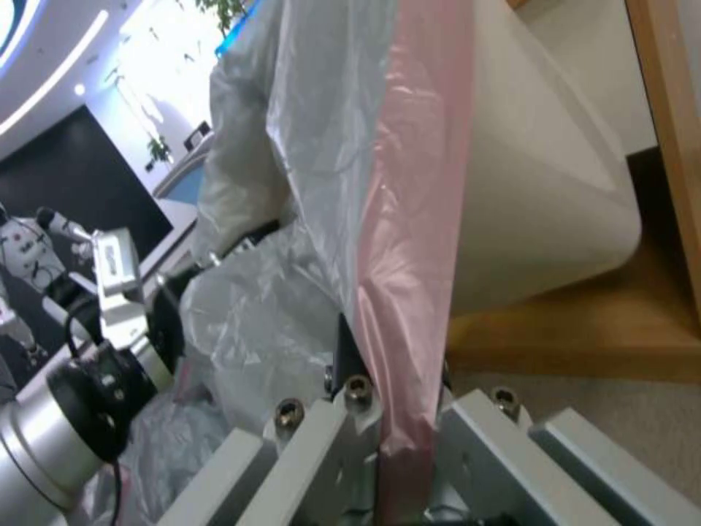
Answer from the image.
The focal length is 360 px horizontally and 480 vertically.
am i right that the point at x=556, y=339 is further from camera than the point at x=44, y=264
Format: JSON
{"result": false}

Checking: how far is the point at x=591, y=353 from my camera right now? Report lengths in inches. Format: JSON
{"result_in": 20.7}

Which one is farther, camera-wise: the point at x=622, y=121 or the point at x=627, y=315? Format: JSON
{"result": "point at x=627, y=315"}

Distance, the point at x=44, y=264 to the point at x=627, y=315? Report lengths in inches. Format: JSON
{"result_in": 101.3}

